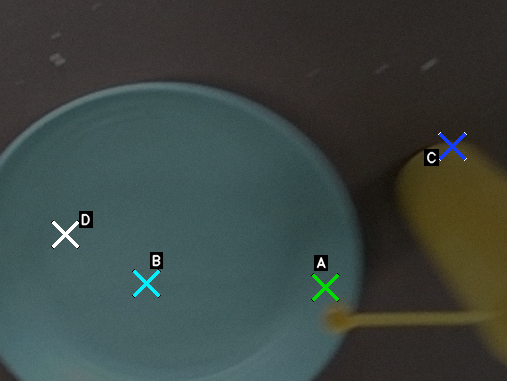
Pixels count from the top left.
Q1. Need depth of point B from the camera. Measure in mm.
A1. 396 millimeters

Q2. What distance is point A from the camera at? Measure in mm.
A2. 391 millimeters

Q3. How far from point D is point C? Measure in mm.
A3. 201 millimeters

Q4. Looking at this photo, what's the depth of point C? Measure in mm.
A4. 378 millimeters

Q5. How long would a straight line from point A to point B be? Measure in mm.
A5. 96 millimeters

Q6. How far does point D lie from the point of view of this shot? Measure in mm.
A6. 382 millimeters

